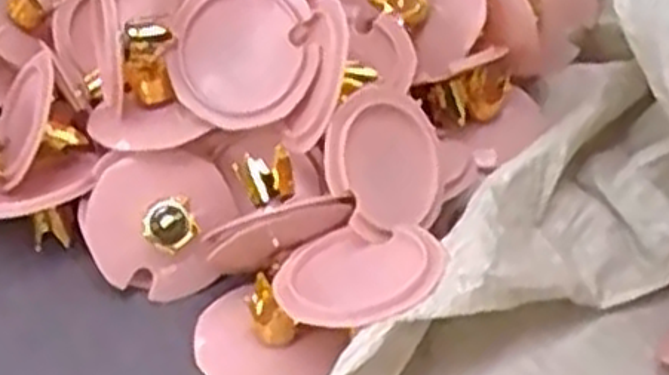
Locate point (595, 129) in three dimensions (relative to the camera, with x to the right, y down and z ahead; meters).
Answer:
(0.134, -0.030, 0.526)

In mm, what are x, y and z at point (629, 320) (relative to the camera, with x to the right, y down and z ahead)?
(144, 65, 499)

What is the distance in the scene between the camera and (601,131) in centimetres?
54.4

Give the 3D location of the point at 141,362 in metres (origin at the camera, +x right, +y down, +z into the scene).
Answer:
(-0.094, 0.085, 0.485)

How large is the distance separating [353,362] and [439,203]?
0.125 m

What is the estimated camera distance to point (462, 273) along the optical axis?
42.9cm

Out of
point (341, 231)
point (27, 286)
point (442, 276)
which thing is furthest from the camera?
point (27, 286)

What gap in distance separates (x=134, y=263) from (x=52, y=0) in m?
0.180

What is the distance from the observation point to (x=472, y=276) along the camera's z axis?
42.9cm

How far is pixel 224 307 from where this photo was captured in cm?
52.0

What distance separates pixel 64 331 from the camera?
1.673 feet

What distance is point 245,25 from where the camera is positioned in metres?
0.512

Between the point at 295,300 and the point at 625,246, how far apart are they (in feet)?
0.570

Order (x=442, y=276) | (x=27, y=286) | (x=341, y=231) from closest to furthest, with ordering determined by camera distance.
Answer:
(x=442, y=276), (x=341, y=231), (x=27, y=286)

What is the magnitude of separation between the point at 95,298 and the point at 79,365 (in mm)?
39

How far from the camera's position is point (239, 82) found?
517mm

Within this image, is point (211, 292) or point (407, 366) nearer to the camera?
point (407, 366)

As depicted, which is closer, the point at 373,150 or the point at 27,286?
the point at 373,150

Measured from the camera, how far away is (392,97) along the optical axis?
488 mm

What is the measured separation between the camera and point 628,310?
502mm

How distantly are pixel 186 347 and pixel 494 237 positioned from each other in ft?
0.519

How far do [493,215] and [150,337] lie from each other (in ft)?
0.587

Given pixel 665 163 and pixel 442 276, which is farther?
pixel 665 163
